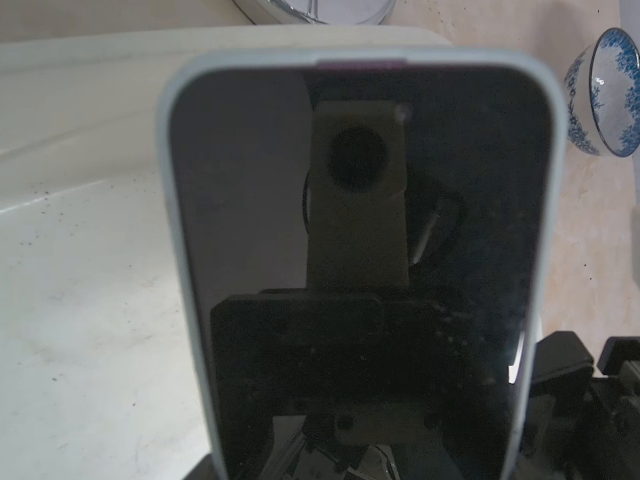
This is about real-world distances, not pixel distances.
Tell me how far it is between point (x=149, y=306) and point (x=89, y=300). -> About 2.8 cm.
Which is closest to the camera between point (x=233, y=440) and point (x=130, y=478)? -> Point (x=233, y=440).
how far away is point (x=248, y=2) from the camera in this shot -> About 21.9 cm.
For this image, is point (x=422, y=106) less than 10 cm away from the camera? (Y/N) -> Y.
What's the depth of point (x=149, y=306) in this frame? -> About 19.9 cm.
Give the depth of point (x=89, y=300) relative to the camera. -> About 18.8 cm.
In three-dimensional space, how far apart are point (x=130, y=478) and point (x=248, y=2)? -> About 26.9 cm.
